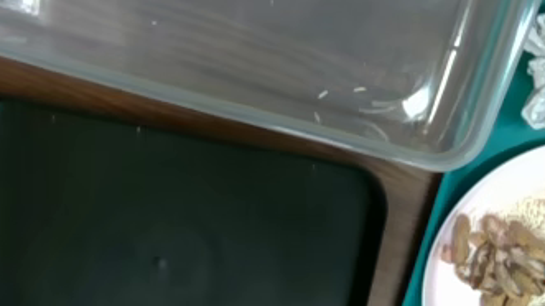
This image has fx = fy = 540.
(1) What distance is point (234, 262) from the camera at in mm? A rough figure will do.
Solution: 344 mm.
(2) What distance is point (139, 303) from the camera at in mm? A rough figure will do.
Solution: 359 mm.
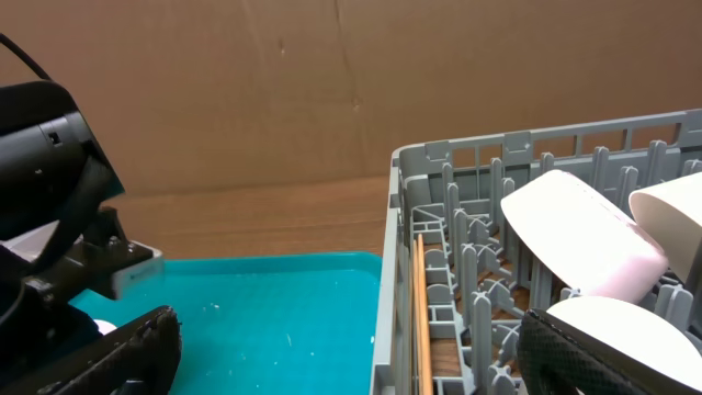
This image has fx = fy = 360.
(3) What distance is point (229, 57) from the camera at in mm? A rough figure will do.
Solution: 592 mm.
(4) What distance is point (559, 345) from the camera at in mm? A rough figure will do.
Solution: 77 mm.
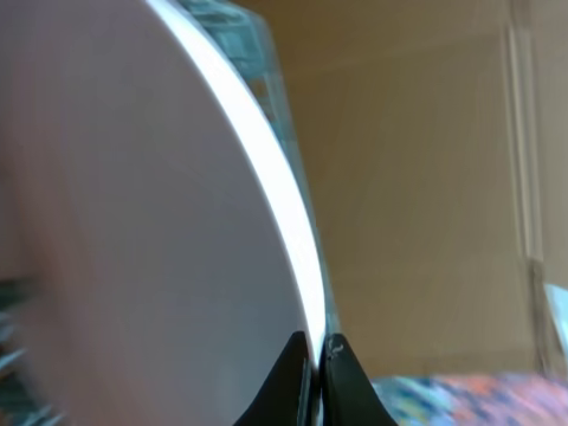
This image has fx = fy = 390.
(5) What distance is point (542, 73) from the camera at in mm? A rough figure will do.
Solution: 544 mm.
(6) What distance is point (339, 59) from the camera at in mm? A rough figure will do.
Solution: 633 mm.
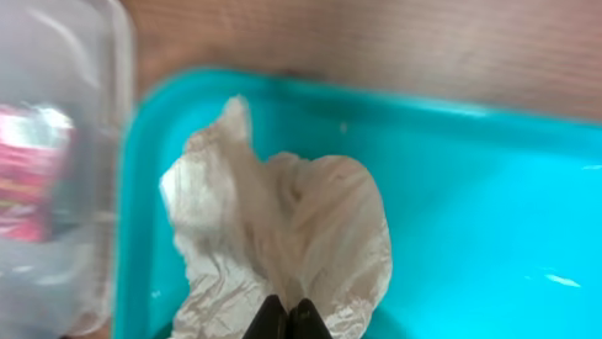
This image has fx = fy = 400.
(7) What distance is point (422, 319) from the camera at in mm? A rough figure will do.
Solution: 195 mm.
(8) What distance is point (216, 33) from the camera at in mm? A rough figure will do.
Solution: 181 mm.
